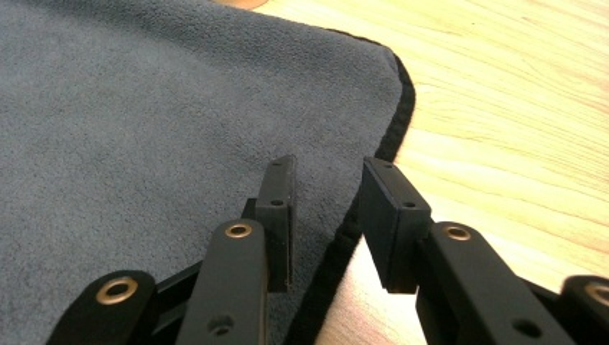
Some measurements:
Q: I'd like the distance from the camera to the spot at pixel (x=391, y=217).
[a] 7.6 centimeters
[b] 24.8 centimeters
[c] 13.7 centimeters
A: [a]
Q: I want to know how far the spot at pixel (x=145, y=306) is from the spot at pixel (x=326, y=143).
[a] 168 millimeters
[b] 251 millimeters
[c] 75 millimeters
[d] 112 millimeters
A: [d]
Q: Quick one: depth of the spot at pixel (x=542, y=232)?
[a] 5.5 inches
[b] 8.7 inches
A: [a]
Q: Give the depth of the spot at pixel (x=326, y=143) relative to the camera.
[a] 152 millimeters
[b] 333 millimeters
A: [a]
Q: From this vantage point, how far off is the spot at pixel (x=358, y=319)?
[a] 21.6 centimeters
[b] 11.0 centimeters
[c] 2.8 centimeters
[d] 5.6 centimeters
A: [b]
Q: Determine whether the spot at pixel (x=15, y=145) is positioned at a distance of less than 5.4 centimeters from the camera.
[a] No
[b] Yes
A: [a]
